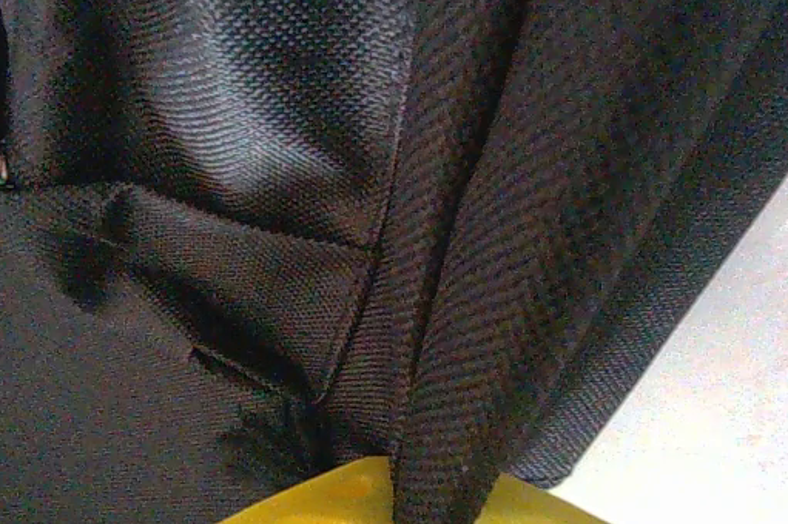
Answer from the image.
end effector approach offset of the bag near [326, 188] = 0.04 meters.
the bag left/right of gripper = Left.
the bag offset above or below gripper aim (wrist camera) = 0.03 meters up.
